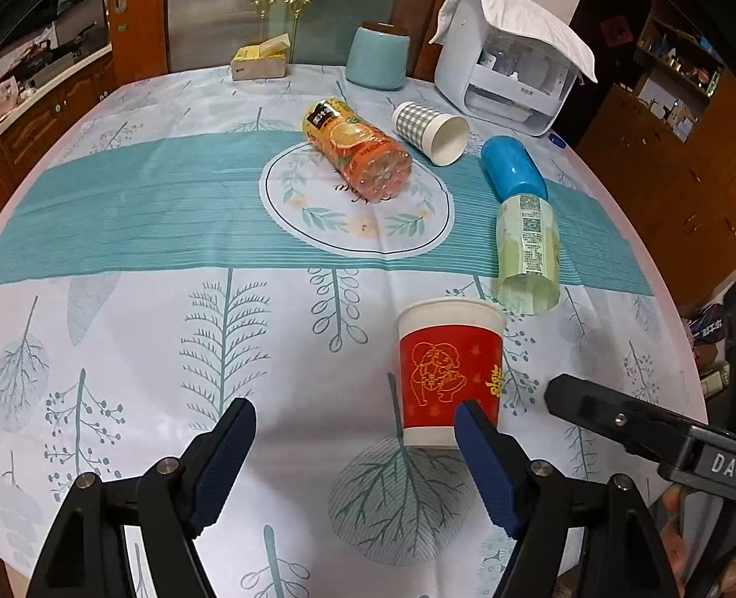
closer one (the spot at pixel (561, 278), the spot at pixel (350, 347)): spot at pixel (350, 347)
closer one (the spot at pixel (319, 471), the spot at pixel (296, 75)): spot at pixel (319, 471)
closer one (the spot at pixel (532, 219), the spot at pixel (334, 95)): spot at pixel (532, 219)
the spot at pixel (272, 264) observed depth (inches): 9
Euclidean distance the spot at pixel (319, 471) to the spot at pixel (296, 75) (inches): 26
